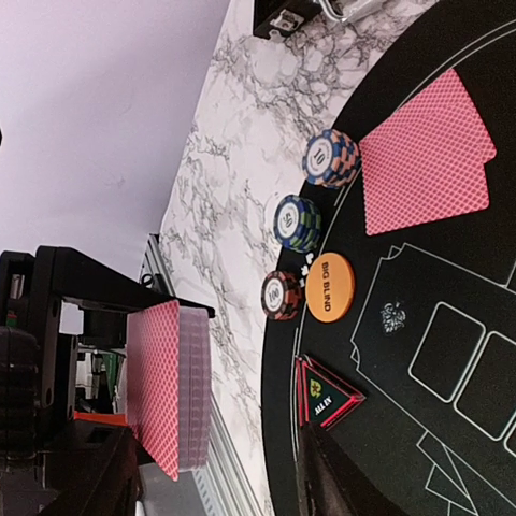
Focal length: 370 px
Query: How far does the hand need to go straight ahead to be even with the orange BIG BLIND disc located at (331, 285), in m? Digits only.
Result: 0.15
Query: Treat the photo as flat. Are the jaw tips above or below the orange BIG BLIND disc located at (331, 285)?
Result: below
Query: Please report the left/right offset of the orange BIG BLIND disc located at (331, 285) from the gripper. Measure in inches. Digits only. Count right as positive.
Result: 3
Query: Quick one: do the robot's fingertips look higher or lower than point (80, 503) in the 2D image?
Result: higher
